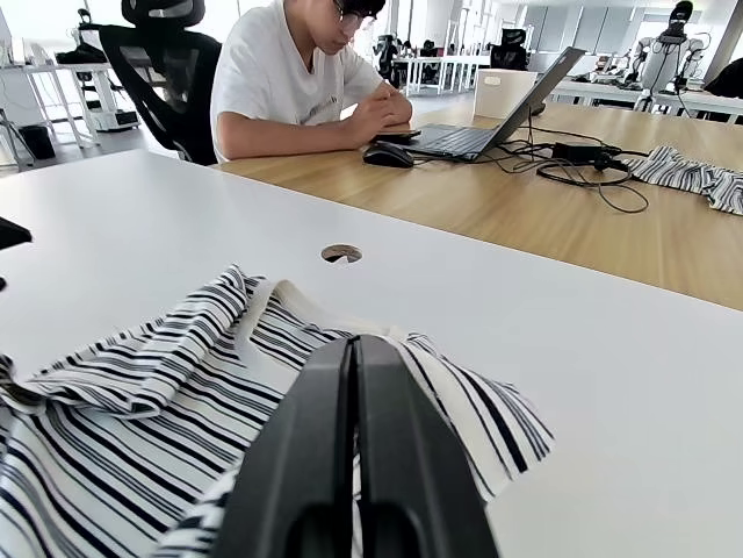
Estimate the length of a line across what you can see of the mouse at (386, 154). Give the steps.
Actual size ≈ 9.0 cm
Endpoints: (365, 152), (411, 157)
Size in pixels = sqrt((411 - 365)^2 + (157 - 152)^2) = 46 px
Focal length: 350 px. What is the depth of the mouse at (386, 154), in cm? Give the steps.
Distance from the camera = focal length * actual size / size in pixels = 350 * 9.0 / 46 = 68.5 cm
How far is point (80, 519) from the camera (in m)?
0.158
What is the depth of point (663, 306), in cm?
29.8
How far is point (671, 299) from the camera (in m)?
0.305
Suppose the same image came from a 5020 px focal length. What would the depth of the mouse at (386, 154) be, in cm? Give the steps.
Distance from the camera = focal length * actual size / size in pixels = 5020 * 9.0 / 46 = 982.2 cm
